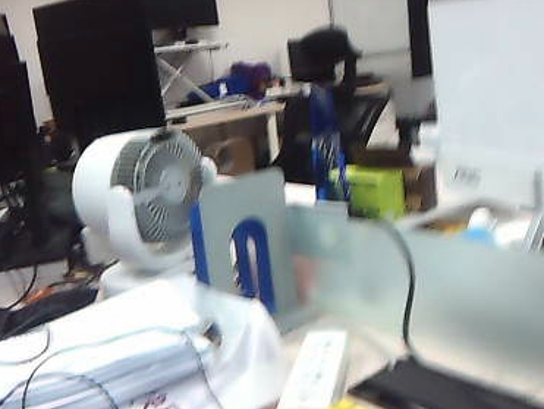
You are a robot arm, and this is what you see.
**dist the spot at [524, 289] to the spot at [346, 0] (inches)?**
approximately 185.4 inches

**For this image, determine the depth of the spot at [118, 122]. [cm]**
approximately 168.6 centimetres

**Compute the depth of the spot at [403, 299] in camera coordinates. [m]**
approximately 0.903 metres

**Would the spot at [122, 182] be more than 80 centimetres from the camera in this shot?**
yep

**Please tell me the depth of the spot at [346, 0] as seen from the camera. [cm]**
approximately 513.5 centimetres

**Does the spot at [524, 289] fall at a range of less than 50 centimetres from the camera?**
nope

